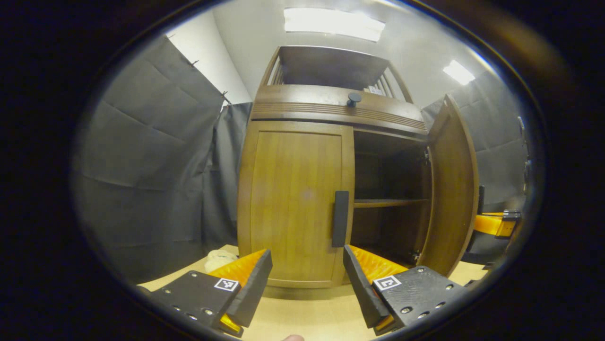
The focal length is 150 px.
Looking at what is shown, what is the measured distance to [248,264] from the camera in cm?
9.8

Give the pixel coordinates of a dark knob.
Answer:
(353, 98)

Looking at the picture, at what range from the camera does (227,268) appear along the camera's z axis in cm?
8.5

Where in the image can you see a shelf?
[385, 202]
